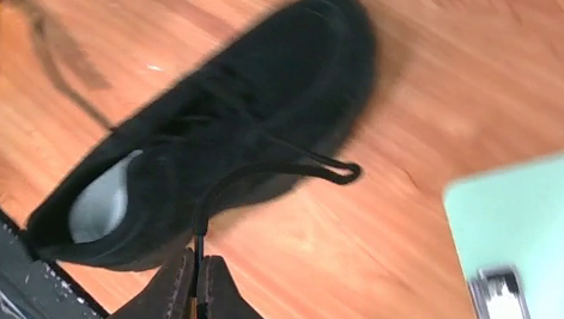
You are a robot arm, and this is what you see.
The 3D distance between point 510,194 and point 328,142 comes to 5 inches.
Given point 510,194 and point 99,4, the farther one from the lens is point 99,4.
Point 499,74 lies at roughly 13 inches from the camera.
